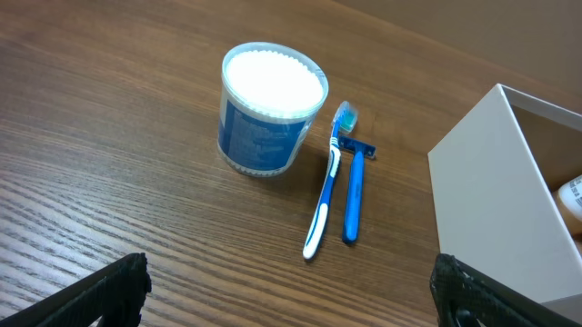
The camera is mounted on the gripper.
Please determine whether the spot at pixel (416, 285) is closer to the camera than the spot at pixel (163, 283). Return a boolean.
False
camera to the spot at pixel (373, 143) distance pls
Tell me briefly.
About 0.328 m.
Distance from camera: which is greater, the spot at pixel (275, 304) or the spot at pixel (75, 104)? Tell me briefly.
the spot at pixel (75, 104)
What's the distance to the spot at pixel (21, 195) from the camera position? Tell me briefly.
That's 0.201 m.
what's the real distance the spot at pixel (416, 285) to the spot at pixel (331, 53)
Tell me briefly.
I get 0.320 m.
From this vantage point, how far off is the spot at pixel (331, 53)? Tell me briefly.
The spot at pixel (331, 53) sits about 0.422 m away.
